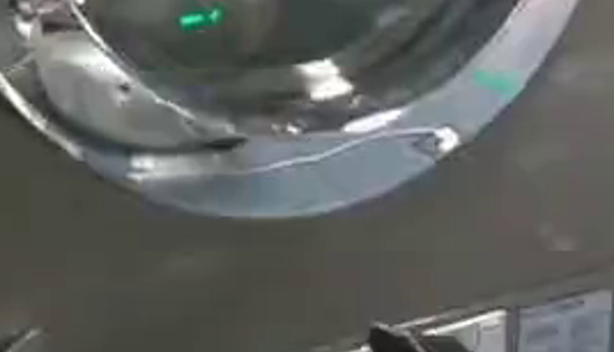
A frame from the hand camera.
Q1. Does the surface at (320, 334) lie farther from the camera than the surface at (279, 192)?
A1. yes

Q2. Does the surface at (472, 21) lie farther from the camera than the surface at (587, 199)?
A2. no

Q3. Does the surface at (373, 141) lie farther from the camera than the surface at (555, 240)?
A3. no

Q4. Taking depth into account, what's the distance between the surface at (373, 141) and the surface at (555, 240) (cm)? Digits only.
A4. 24.5

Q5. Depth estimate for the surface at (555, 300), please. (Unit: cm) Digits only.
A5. 75.1

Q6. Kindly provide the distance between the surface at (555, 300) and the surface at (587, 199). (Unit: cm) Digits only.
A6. 9.8

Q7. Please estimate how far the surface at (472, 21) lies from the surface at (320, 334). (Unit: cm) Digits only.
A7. 28.5

